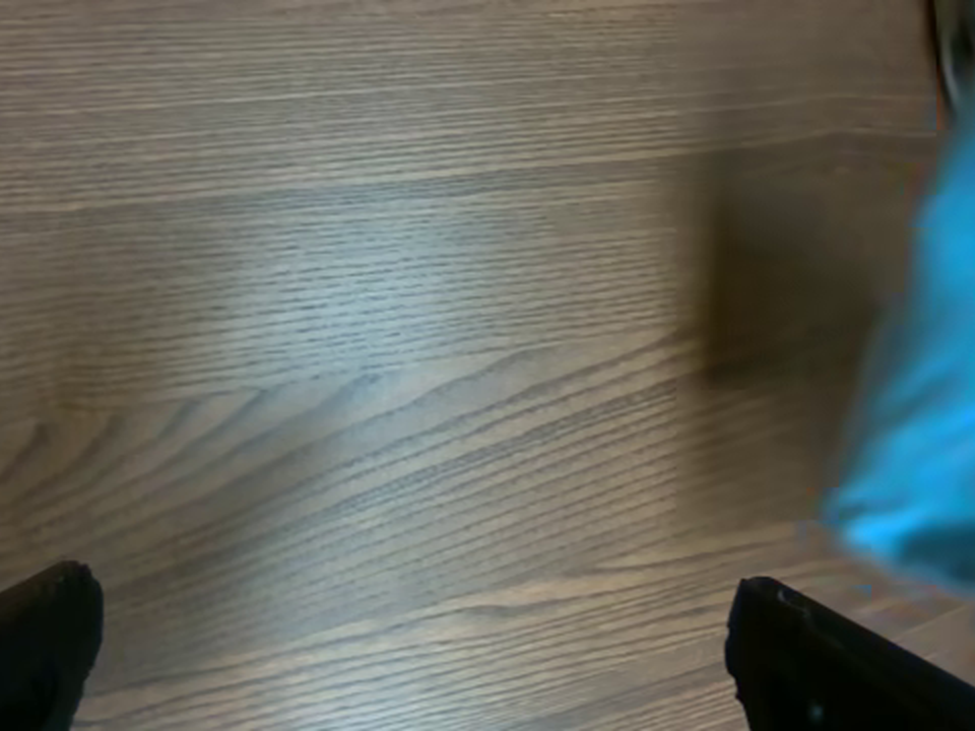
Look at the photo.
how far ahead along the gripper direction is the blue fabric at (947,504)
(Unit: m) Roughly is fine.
0.13 meters
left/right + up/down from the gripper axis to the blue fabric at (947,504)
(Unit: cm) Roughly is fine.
right 20 centimeters, down 8 centimeters
